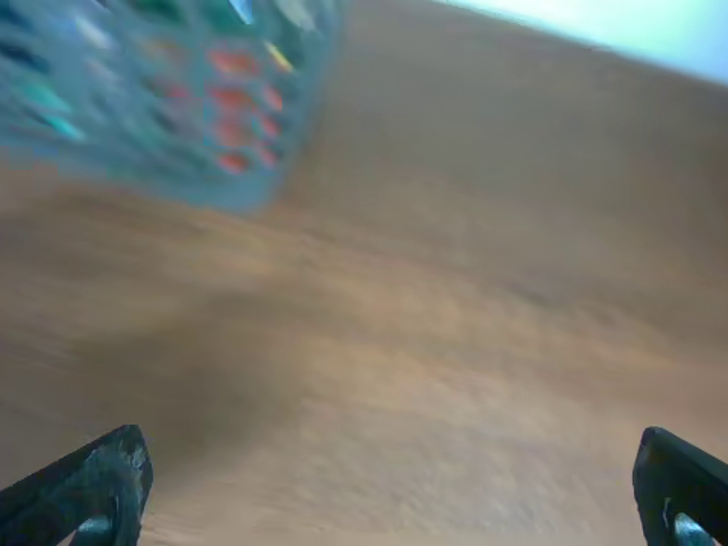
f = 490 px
### Please verify whether the lens is less than 10 cm from the container seen at x=109, y=91. Yes or no?
No.

### Depth estimate for the point at x=273, y=387, please. Round it.
Approximately 27 cm.

### distance camera the point at x=49, y=122
Round it.
Approximately 29 cm.

### I want to know how far the point at x=390, y=23 is from the camera. Round it.
Approximately 52 cm.

### Which one is farther, camera-wise: the point at x=476, y=457 or the point at x=534, y=220?
The point at x=534, y=220.

